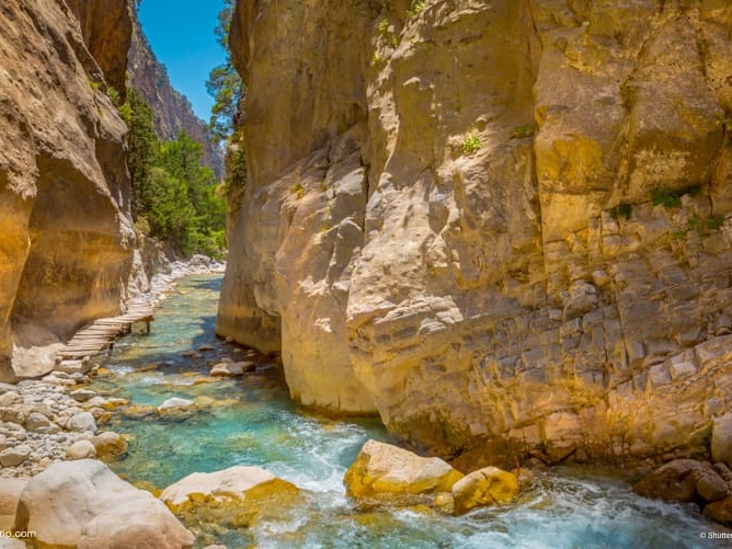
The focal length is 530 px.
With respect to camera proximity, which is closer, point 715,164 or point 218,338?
point 715,164

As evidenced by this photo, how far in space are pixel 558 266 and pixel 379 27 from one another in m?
6.18

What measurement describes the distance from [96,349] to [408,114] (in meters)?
9.01

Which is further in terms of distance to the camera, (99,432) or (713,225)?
(99,432)

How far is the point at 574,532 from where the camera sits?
542 centimetres

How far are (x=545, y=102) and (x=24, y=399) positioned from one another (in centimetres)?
950

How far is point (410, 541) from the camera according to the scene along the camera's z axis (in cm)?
545

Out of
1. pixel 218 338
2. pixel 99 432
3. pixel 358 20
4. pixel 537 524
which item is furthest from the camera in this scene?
pixel 218 338

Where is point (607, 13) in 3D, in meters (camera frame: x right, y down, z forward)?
(3.07, -3.32, 6.76)

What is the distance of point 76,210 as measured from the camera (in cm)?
1286

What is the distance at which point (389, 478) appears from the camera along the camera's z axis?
634 centimetres

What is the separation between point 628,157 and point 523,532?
465 centimetres

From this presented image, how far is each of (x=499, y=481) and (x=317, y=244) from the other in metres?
5.67

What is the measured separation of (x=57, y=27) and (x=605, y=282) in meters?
14.5

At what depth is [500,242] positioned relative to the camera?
7560 millimetres

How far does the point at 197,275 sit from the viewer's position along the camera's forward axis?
124 feet

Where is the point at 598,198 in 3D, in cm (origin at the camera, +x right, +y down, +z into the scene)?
(303, -99, 692)

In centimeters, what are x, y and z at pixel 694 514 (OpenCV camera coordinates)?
(334, 245, 543)

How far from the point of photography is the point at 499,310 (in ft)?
24.3

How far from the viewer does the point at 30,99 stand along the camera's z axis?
11.0 metres

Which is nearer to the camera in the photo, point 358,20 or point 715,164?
point 715,164

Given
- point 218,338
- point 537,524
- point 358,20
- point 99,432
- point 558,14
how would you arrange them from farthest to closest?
point 218,338 > point 358,20 > point 99,432 > point 558,14 > point 537,524

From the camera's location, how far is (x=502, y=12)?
27.4 feet
